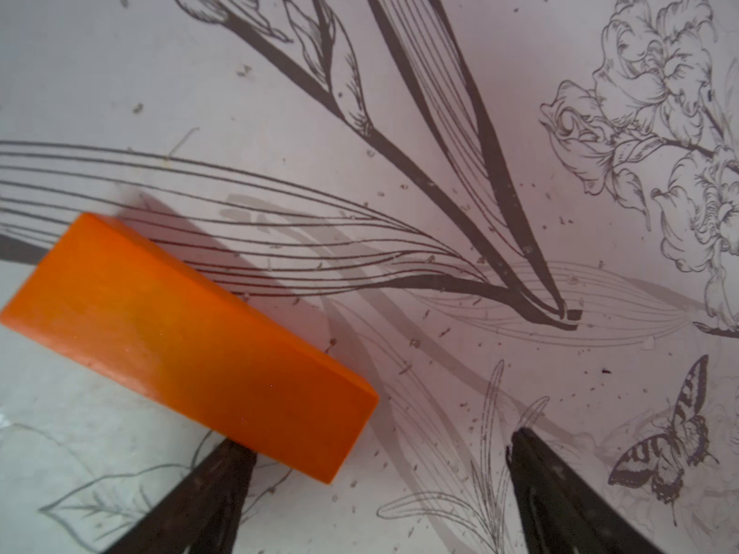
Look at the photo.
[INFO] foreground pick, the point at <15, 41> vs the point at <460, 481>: the point at <15, 41>
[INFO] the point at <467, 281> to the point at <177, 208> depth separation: 30 mm
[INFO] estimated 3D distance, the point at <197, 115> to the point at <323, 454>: 100 mm
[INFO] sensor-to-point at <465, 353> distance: 124 mm
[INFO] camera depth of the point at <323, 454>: 93 mm
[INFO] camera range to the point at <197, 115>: 93 mm
